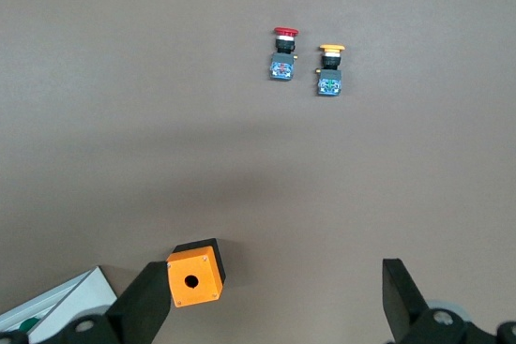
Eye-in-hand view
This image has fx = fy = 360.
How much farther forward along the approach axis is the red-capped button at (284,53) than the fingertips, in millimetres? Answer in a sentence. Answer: Ignoring sideways offset, the red-capped button at (284,53) is ahead of the fingertips along the approach axis by 411 mm.
